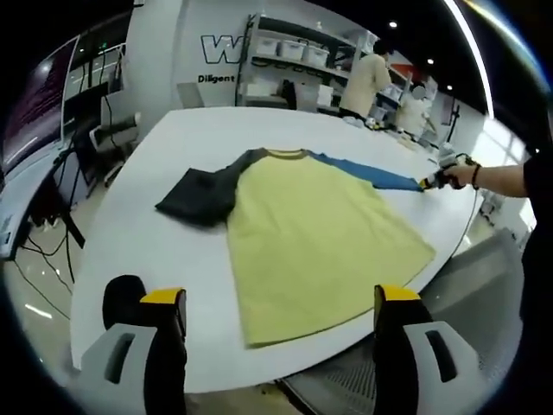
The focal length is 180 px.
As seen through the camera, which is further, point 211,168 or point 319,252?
point 211,168

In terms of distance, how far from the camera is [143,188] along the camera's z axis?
29.4cm

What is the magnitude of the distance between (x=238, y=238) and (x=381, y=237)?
0.243 meters

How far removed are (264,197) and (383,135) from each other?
1.320 metres

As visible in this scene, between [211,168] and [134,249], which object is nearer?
[134,249]

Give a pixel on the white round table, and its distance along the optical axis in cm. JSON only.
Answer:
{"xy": [163, 251], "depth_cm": 20.6}

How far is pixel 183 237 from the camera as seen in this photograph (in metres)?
0.231

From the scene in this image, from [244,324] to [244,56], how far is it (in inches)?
111.91

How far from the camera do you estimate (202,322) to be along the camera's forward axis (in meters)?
0.151

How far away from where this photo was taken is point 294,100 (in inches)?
71.89

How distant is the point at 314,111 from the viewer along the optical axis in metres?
1.995

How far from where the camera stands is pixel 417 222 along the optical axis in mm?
351

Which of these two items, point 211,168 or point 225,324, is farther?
point 211,168

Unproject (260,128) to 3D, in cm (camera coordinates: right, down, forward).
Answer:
(-7.8, -30.6, 66.1)

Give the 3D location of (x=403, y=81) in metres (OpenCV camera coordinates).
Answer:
(2.501, -2.570, 2.435)

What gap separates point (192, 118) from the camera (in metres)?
0.701

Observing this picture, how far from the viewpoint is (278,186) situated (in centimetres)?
35.7

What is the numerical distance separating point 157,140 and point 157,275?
1.656 ft
